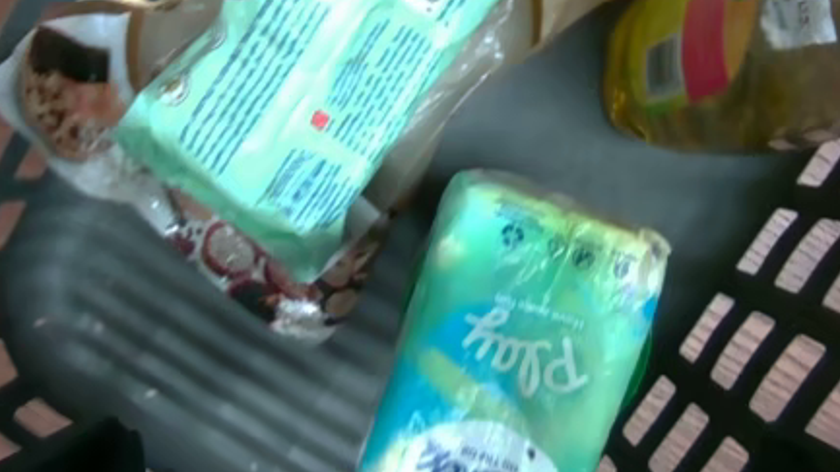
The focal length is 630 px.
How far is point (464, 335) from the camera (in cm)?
12.6
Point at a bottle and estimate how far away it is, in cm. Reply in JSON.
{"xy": [757, 22], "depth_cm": 12.8}
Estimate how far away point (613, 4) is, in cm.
23.2
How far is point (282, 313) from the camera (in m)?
0.24
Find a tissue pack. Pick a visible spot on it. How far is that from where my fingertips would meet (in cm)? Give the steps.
Where the fingertips would meet: pixel (425, 452), depth ≈ 9.5 cm
Tissue pack: pixel (516, 354), depth ≈ 12.5 cm
Ahead = object depth - fingertip depth = 12.5 - 9.5 = 3.0 cm
Right of the fingertips ≈ 1.8 cm
Down from the fingertips ≈ -0.9 cm
Straight-line distance = sqrt(ahead^2 + right^2 + down^2) = sqrt(3.0^2 + 1.8^2 + (-0.9)^2) = 3.6 cm
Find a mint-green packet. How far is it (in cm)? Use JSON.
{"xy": [332, 63], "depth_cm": 19.0}
